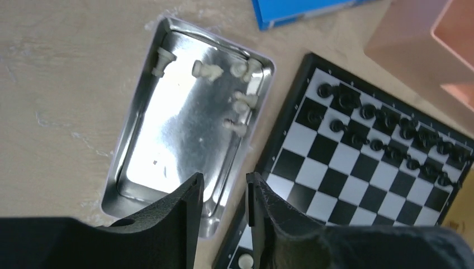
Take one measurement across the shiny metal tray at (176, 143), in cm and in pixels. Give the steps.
True size ≈ 13.1 cm
Opposite edges: (128, 111), (246, 152)
Size in the image = √((246 − 128)² + (152 − 111)²) = 125 px
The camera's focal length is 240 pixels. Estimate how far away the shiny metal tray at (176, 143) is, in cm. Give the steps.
Depth = focal length × true size / size in the image = 240 × 13.1 / 125 = 25.2 cm
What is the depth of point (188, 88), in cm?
25.9
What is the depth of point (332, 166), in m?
0.287
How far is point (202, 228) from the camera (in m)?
0.289
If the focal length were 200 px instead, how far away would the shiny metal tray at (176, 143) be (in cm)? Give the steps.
Depth = focal length × true size / size in the image = 200 × 13.1 / 125 = 21.0 cm
